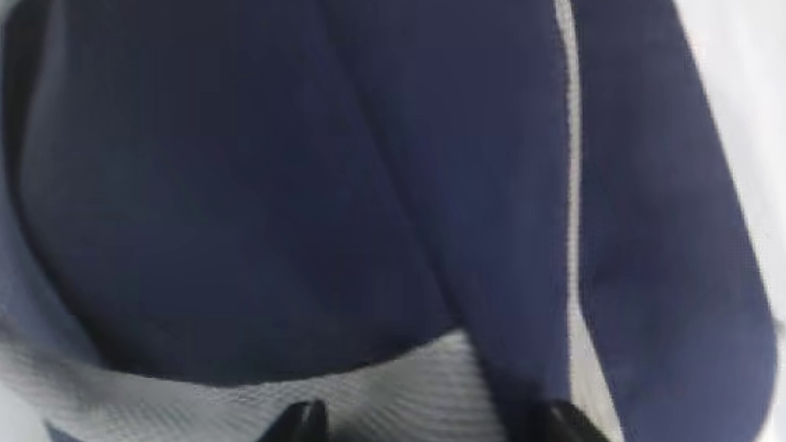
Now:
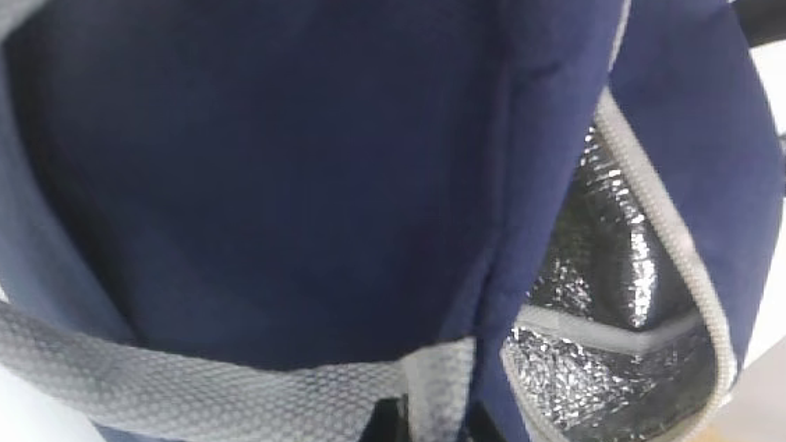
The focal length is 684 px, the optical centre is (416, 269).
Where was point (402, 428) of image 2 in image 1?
on the gripper
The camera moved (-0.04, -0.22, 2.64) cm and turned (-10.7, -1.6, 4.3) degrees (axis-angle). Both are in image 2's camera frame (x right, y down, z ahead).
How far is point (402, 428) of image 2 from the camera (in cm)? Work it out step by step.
Match in image 1: it moves with the camera, so can't triangulate
Depth ≈ 10.3 cm
